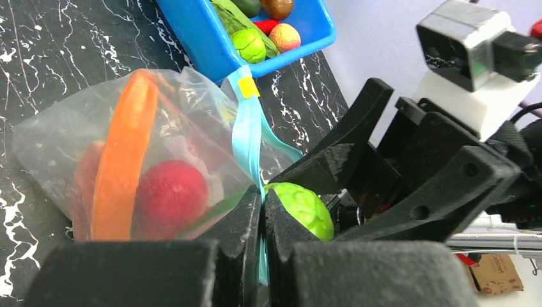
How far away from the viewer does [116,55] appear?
0.394 metres

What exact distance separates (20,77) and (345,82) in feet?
2.267

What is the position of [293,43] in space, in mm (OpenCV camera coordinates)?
(55, -229, 563)

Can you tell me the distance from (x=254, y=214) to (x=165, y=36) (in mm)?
445

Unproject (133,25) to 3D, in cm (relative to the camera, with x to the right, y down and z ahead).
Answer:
(-20.4, -20.1, 42.1)

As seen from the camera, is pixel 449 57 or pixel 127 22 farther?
pixel 127 22

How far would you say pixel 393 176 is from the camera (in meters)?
0.199

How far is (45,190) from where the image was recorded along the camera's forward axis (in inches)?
11.99

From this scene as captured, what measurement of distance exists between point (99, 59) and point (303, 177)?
1.122 feet

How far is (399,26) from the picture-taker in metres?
0.651

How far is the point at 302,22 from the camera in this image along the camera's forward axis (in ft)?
1.922

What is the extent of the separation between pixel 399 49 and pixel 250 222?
0.723 m

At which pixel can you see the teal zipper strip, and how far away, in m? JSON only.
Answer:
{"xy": [246, 137], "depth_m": 0.140}

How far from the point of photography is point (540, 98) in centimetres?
54.7

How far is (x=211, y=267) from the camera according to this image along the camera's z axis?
0.117 ft

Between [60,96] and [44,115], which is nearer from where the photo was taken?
[44,115]

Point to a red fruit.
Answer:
(169, 195)

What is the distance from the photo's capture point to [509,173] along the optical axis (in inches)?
5.22

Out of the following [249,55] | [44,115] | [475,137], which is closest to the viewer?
[475,137]
